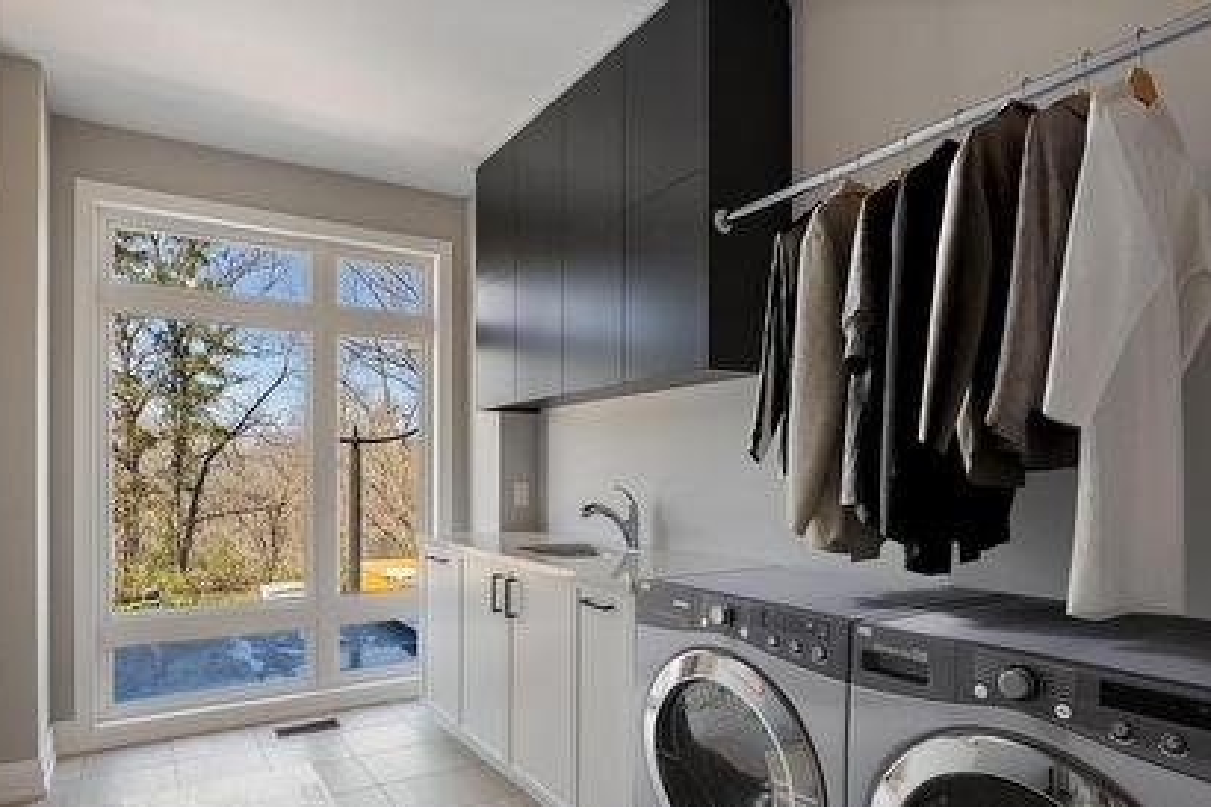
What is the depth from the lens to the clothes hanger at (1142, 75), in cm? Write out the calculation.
Opposite edges: (1143, 27), (1144, 105)
Physical span parallel to the image plane ≈ 13.1 cm
Apparent span = √((1144 - 1143)² + (105 - 27)²) = 78 px
Focal length ≈ 710 px
Depth = focal length · physical span / apparent span = 710 · 13.1 / 78 = 119.2 cm
